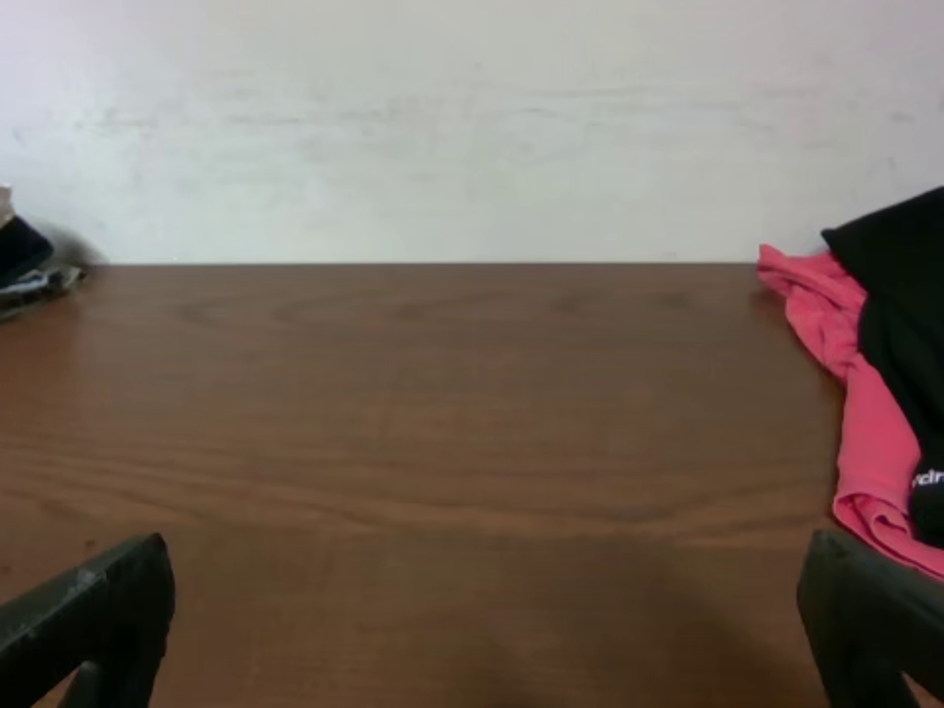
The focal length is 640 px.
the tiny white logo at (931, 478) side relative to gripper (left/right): right
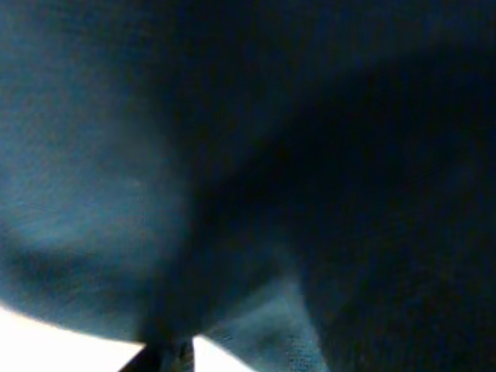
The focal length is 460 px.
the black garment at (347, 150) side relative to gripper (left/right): right
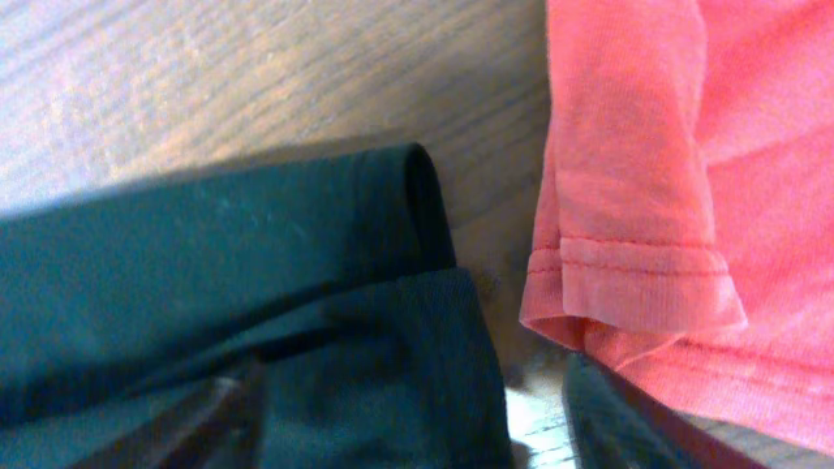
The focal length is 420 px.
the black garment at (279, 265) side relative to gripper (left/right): left
